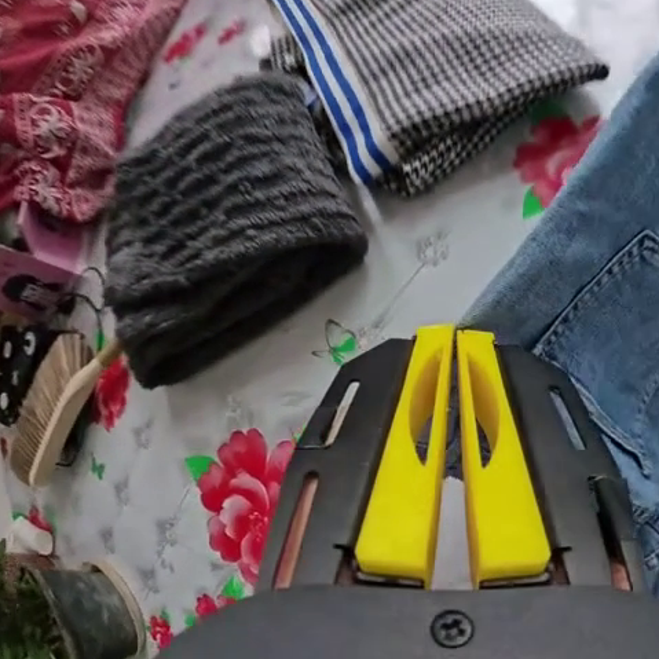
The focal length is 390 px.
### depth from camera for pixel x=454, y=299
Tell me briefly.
Its depth is about 41.7 cm.

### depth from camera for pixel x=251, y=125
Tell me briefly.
Its depth is about 43.5 cm.

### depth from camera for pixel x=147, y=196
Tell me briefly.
Its depth is about 51.1 cm.

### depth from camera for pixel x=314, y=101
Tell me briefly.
Its depth is about 50.3 cm.

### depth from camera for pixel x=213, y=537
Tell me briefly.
Its depth is about 52.8 cm.

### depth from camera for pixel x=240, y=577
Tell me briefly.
Its depth is about 49.6 cm.

